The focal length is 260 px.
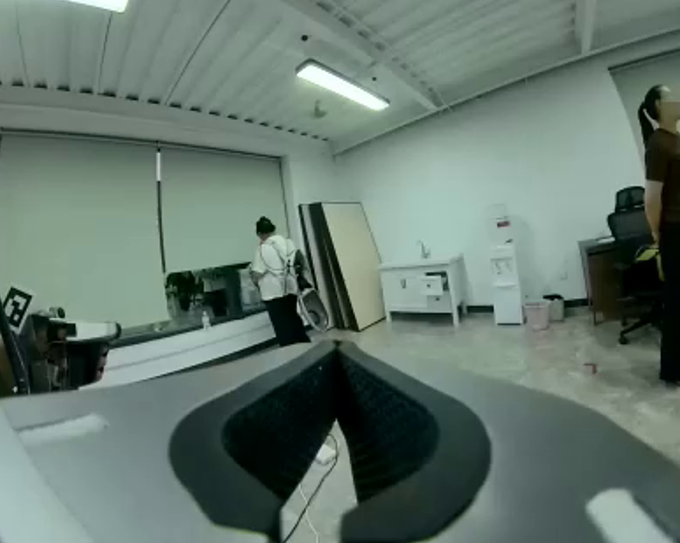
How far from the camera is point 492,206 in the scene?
8.413 ft

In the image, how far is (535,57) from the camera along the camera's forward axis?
1904 mm

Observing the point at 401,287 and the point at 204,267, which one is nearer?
the point at 204,267

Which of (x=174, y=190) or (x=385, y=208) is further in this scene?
(x=385, y=208)

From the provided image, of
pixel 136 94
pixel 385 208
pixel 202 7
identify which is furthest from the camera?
pixel 385 208

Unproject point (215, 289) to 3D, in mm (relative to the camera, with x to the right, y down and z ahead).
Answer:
(-1471, 246, 3035)

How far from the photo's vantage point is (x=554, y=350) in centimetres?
186.3

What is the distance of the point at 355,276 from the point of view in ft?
11.98

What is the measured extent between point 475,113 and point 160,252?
4085 millimetres

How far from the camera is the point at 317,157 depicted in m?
4.01

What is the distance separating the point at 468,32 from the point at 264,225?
281.2 centimetres

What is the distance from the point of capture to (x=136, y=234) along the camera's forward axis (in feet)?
7.78

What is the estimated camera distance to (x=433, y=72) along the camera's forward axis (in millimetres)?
2332

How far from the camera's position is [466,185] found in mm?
3040

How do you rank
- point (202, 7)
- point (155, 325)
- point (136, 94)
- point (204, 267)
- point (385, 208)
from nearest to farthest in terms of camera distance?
point (202, 7)
point (136, 94)
point (155, 325)
point (204, 267)
point (385, 208)

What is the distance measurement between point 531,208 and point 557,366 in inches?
71.45

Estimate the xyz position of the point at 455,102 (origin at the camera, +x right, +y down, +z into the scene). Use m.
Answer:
(1.461, -2.028, 2.668)

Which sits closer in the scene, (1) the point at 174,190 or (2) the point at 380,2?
(2) the point at 380,2

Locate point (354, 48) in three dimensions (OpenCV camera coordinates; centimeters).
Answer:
(10.9, -173.9, 161.6)

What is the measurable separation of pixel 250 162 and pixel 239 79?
1.37 m

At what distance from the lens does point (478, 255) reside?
313.5 cm

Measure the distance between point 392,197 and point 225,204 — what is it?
2355 millimetres

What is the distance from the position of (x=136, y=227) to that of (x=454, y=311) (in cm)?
363.8
